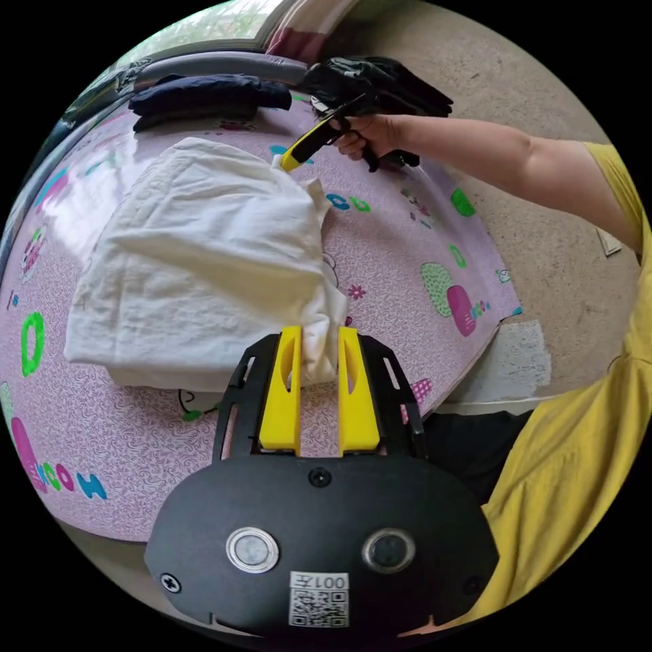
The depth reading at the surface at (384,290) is 0.25 m.
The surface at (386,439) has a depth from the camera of 0.06 m.
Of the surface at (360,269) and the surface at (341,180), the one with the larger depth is the surface at (341,180).
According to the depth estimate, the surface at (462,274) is 0.39 m from the camera.
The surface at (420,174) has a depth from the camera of 0.50 m.
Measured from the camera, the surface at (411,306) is 0.26 m away.
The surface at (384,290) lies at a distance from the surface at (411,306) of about 0.05 m.
